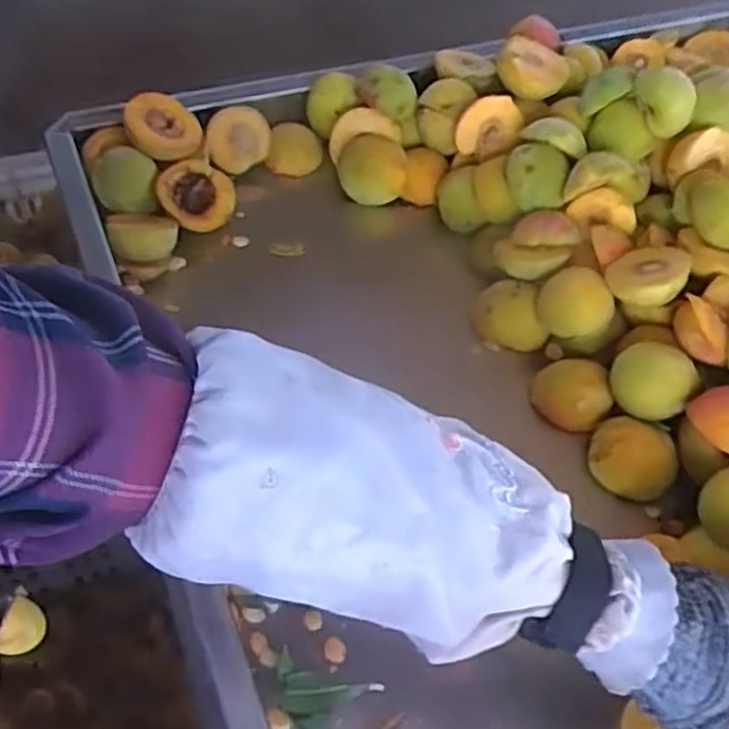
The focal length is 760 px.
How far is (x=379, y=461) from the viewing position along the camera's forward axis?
301mm

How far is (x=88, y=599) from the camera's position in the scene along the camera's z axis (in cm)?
77.9

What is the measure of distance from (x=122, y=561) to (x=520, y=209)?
491 millimetres

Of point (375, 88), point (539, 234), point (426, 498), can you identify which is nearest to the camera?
point (426, 498)

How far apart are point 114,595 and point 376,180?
494mm

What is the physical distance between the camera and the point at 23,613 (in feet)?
1.346

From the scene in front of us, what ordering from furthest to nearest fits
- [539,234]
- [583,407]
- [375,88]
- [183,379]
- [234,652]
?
[375,88]
[539,234]
[583,407]
[234,652]
[183,379]

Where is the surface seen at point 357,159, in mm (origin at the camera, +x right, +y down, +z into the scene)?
(-6, -184, 681)

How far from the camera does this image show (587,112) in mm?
659

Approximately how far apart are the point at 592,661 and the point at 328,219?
0.475m

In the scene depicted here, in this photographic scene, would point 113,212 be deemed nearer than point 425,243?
Yes

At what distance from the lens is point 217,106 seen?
68.2 centimetres

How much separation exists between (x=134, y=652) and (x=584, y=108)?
0.652 m

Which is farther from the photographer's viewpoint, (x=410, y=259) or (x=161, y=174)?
(x=410, y=259)

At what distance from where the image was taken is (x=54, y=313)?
0.246m

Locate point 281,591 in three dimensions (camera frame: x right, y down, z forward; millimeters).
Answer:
(-33, 91, 304)

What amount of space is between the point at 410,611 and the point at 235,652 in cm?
13.1

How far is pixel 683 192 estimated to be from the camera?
632 mm

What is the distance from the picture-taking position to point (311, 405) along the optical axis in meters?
0.296

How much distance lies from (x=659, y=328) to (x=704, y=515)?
148 millimetres

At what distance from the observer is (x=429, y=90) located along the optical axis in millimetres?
713

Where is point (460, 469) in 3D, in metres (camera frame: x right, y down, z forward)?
(0.042, 0.047, 0.336)

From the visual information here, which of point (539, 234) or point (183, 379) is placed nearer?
point (183, 379)
